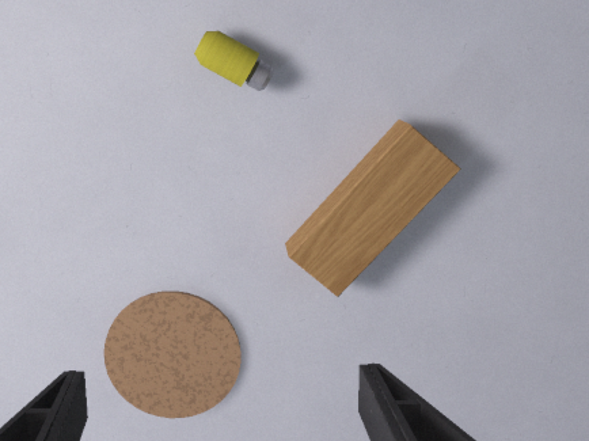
To aim the arm at the plug, jog it 10 mm to the right and 80 mm up.
Using the gripper's own axes, the move from the fingertips to pixel [424, 44] is 137 mm to the right, 90 mm up and 262 mm forward.
Measured sideways from the fingers, the position of the block at pixel [371, 206] is 100 mm to the right.
The fingertips would draw even with the block at pixel [371, 206] after a forward move of 237 mm.
The move that takes the tool tip to pixel [33, 79], in its own frame, is 125 mm to the left, 67 mm up and 271 mm forward.
The left/right gap between the gripper fingers and the coaster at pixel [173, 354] measures 32 mm to the left.
